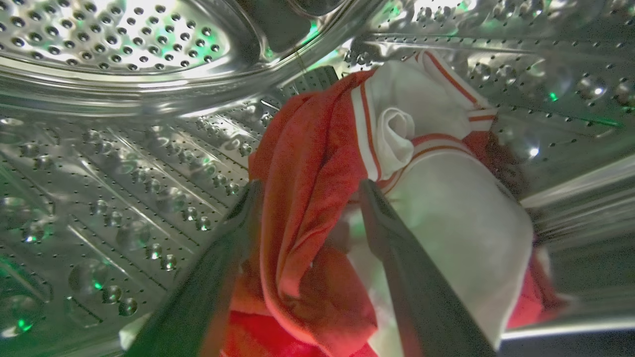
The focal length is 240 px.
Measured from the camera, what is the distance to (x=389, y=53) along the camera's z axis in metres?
0.272

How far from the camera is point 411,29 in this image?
259mm
